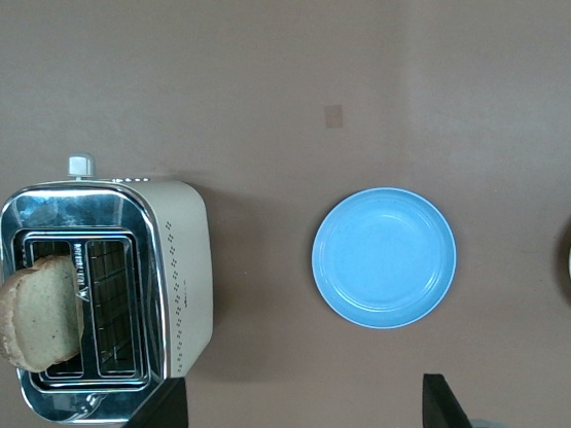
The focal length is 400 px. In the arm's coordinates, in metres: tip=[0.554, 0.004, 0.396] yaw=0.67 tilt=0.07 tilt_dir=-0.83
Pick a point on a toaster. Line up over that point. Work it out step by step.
Toaster: at (134, 234)
Where the gripper would land: (323, 233)
Error right in the image ≈ -0.177 m
Error up in the image ≈ 0.031 m
Image right, in the arm's axes = (cos(yaw), sin(yaw)) = (cos(0.67), sin(0.67)) = (0.784, 0.621)
Image up, in the arm's axes = (-sin(yaw), cos(yaw)) = (-0.621, 0.784)
Move = error right × image right + error up × image up = -0.177 × (0.784, 0.621) + 0.031 × (-0.621, 0.784) = (-0.158, -0.086) m
New position = tip + move = (0.554, 0.004) + (-0.158, -0.086) = (0.396, -0.082) m
Distance to move = √((-0.158)² + (-0.086)²) = 0.180 m
Lined up before the move (within 0.02 m)? 0.180 ≥ 0.02, so no
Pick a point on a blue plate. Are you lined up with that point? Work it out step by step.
Blue plate: at (385, 254)
Where the gripper would land: (323, 233)
Error right in the image ≈ 0.086 m
Error up in the image ≈ -0.033 m
Image right, in the arm's axes = (cos(yaw), sin(yaw)) = (cos(0.67), sin(0.67)) = (0.784, 0.621)
Image up, in the arm's axes = (-sin(yaw), cos(yaw)) = (-0.621, 0.784)
Move = error right × image right + error up × image up = 0.086 × (0.784, 0.621) + (-0.033) × (-0.621, 0.784) = (0.088, 0.028) m
New position = tip + move = (0.554, 0.004) + (0.088, 0.028) = (0.642, 0.032) m
Distance to move = √(0.088² + 0.028²) = 0.092 m
Lined up (within 0.02 m)? 0.092 ≥ 0.02, so no
